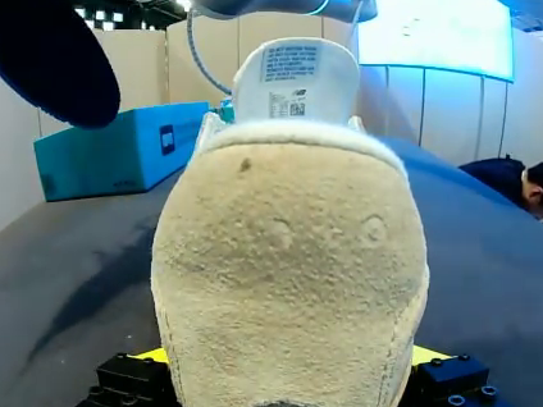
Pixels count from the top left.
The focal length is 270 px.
Judging from the image, how far is the surface at x=416, y=126 from the surface at x=363, y=114, in metres? Return JSON.
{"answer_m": 0.44}
Less than 0.8 metres from the camera: is that where the surface at x=453, y=90 is? Return JSON.
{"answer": false}
Tell me the distance between the camera and the surface at x=363, y=114. In metres, please. Return JSON.
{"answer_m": 2.01}
Distance, the surface at x=324, y=246 to the surface at x=493, y=380, in metres? Return JSON.
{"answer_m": 0.15}
